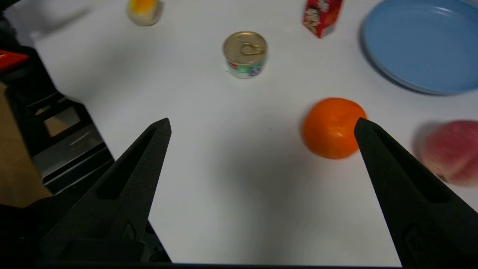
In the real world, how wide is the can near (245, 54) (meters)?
0.062 meters
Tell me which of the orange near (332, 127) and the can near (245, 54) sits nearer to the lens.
The orange
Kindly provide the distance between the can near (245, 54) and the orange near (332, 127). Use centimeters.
16.9 centimeters
